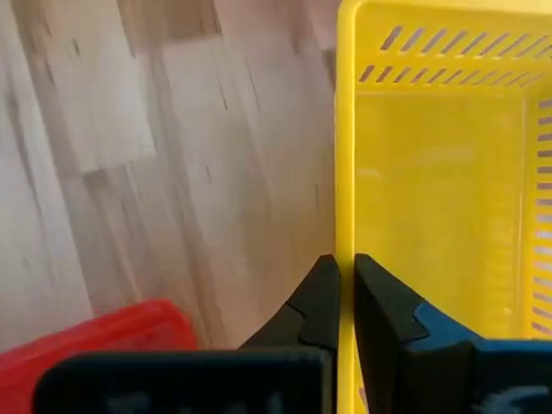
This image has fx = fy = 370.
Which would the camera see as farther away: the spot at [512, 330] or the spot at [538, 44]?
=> spot at [512, 330]
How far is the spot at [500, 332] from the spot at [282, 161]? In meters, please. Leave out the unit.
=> 0.142
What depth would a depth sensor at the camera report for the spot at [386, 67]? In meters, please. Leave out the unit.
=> 0.158
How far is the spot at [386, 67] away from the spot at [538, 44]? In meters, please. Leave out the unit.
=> 0.060
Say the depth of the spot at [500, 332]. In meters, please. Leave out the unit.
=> 0.182
